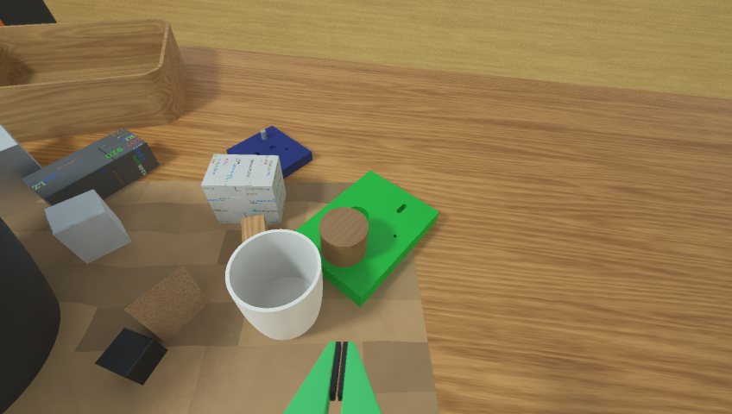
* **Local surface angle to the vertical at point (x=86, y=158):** 90 degrees
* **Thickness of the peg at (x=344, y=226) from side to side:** 2.0 inches
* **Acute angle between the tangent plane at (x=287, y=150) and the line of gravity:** 90 degrees
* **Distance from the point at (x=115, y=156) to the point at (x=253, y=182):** 7.8 inches
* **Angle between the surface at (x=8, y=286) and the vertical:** 9 degrees
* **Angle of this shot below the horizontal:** 50 degrees
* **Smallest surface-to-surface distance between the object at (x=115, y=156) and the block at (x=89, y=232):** 1.4 inches
